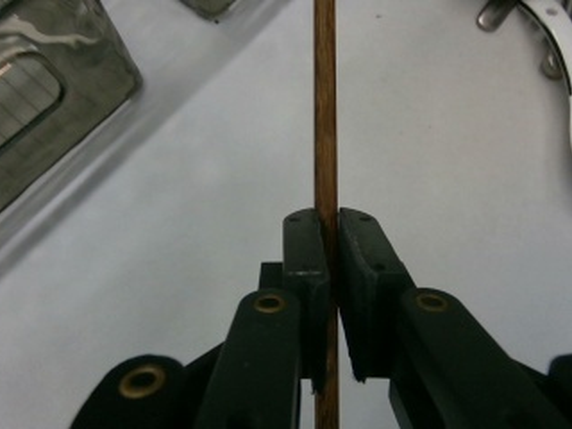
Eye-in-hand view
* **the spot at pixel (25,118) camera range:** 15.9 centimeters
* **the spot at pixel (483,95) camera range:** 20.4 centimeters
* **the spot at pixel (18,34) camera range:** 13.3 centimeters
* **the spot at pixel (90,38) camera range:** 15.7 centimeters
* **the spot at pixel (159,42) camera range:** 21.1 centimeters
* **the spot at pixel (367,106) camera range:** 20.2 centimeters
